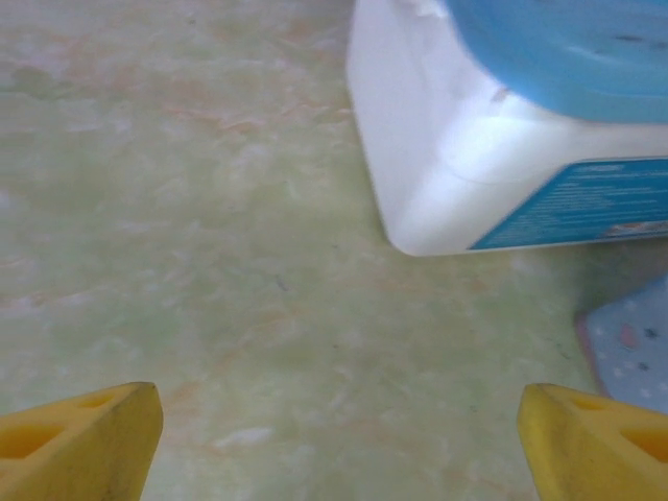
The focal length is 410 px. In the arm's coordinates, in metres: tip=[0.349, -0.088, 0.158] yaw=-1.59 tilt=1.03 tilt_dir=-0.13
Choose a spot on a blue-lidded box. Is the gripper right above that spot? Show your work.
Blue-lidded box: pixel (491, 157)
Going straight down, the gripper lands at: (287, 433)
Gap right in the picture ≈ 0.066 m
Gap up in the picture ≈ 0.096 m
Picture right, in the arm's axes = (cos(yaw), sin(yaw)) = (cos(-1.59), sin(-1.59)) = (-0.019, -1.000)
Picture up, in the arm's axes = (-sin(yaw), cos(yaw)) = (1.000, -0.019)
Move = gap right * picture right + gap up * picture up = 0.066 * (-0.019, -1.000) + 0.096 * (1.000, -0.019) = (0.095, -0.068) m
New position = tip + move = (0.349, -0.088) + (0.095, -0.068) = (0.444, -0.156) m
Length of the move = sqrt(0.095^2 + (-0.068)^2) = 0.117 m
Lined up (within 0.02 m)? 0.117 >= 0.02, so no
